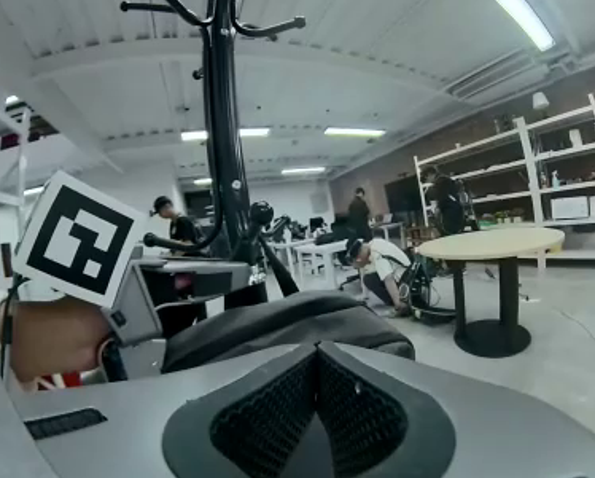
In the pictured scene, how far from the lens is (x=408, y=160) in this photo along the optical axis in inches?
164.45

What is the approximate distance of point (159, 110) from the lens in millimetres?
2744

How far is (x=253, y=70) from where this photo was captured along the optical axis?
7.811ft

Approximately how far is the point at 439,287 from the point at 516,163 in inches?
78.72

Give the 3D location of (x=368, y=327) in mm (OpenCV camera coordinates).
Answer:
(70, 89, 227)

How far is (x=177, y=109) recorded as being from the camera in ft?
9.253

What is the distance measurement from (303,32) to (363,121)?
2528 millimetres

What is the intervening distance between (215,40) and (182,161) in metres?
4.874

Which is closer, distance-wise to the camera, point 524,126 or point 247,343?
point 247,343

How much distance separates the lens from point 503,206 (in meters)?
2.800

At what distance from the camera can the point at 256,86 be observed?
2.716 meters

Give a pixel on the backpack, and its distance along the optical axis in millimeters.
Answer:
(276, 324), 220 millimeters

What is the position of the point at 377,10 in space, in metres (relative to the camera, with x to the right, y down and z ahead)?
(0.700, -2.070, 1.580)

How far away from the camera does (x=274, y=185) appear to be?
5.113 m

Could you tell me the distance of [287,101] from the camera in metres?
3.200

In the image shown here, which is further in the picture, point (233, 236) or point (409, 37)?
point (409, 37)

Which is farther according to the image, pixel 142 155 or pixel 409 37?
pixel 142 155

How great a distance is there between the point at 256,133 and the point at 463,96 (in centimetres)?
316.9
